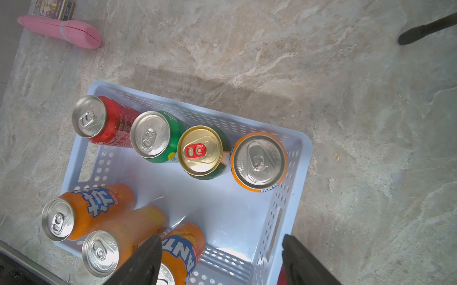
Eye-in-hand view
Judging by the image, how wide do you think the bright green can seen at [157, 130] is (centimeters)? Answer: About 6.3 cm.
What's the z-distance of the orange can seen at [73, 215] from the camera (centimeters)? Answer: About 21.4 cm.
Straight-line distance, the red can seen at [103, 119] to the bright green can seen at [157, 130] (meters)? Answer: About 0.081 m.
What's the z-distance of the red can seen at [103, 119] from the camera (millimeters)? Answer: About 214 mm.
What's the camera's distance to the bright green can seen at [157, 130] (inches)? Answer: About 7.8 in.
